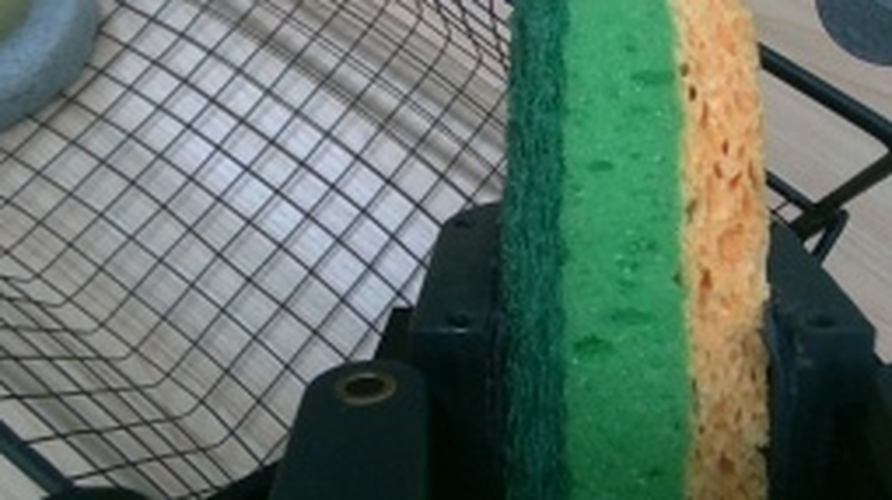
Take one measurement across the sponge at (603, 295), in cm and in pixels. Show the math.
Actual span ≈ 2.7 cm
Edges: (505, 295), (764, 295)
Span in pixels = 764 - 505 = 259 px
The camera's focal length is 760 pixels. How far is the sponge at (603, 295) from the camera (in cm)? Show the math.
Depth = focal length * actual span / span in pixels = 760 * 2.7 / 259 = 7.9 cm
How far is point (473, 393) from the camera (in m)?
0.079
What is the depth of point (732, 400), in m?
0.075
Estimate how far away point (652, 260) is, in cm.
7.5
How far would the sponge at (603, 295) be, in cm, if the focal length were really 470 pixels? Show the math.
Depth = focal length * actual span / span in pixels = 470 * 2.7 / 259 = 4.9 cm
